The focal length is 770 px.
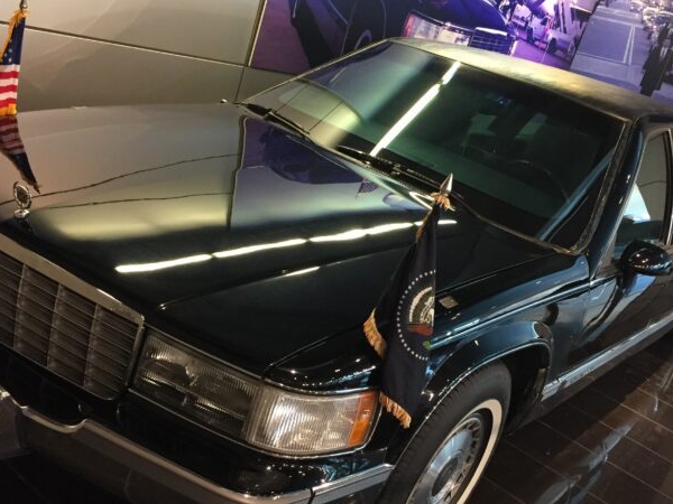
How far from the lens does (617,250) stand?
9.24 feet

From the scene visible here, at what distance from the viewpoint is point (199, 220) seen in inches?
80.0

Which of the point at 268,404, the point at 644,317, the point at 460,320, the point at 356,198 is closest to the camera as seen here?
the point at 268,404

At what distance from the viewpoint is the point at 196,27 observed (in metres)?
5.15

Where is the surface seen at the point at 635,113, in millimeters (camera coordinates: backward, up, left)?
(-3076, 557, -1201)

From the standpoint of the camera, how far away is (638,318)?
349 centimetres

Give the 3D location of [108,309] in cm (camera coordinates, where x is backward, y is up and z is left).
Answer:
(-174, -13, 52)

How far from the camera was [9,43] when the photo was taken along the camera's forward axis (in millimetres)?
2787

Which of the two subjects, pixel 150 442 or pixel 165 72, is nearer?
pixel 150 442

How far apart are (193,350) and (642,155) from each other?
6.67ft

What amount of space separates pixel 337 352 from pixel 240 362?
0.22 metres

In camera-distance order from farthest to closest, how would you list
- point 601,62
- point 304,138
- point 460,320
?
point 601,62, point 304,138, point 460,320

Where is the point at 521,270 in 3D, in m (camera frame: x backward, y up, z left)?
(-2.37, -0.06, -0.57)

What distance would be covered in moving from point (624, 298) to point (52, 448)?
2225 mm

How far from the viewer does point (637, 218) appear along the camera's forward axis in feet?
9.70

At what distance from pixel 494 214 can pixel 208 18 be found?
326 centimetres

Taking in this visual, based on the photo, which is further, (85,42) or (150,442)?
(85,42)

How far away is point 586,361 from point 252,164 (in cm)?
156

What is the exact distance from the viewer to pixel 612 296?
2.93 metres

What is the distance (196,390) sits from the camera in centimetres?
173

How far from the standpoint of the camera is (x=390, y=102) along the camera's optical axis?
10.2 ft

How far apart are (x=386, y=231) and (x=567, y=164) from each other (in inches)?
36.6

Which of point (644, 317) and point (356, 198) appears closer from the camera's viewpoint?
point (356, 198)
